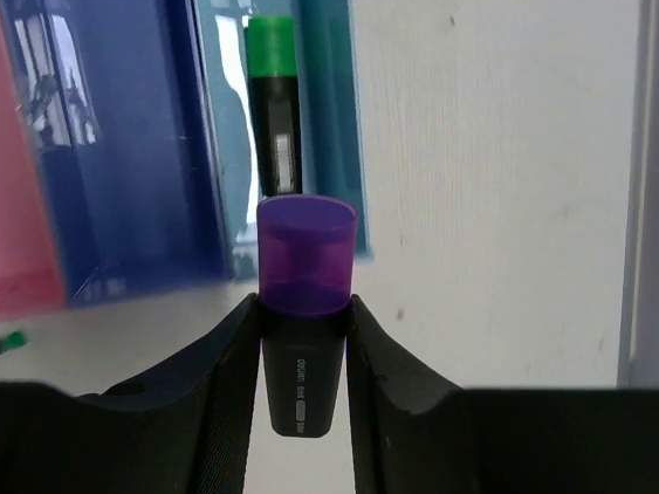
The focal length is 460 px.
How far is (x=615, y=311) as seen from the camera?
0.40 m

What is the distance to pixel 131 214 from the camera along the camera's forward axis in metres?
0.27

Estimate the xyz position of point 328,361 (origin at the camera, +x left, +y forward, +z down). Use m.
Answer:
(0.000, 0.146, 0.036)

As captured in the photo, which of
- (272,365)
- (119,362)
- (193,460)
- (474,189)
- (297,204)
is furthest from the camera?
(474,189)

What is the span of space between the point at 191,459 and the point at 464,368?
1.103 ft

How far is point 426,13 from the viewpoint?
11.97 inches

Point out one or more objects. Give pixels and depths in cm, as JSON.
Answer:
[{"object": "purple-capped black marker", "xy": [306, 259], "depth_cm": 12.0}]

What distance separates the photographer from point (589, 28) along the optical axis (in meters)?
0.34

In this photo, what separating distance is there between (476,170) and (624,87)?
0.482 ft

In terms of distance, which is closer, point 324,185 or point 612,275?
point 324,185

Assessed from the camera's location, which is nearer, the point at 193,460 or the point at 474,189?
the point at 193,460

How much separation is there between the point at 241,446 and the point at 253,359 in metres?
0.02

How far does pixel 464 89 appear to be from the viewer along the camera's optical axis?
1.057 ft

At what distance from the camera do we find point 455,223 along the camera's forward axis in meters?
0.34

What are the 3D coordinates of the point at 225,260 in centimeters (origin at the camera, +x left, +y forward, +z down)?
(5.1, 22.3, 0.7)

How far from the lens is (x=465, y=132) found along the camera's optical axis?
328mm

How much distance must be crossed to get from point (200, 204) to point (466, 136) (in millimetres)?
191

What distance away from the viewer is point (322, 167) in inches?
11.20
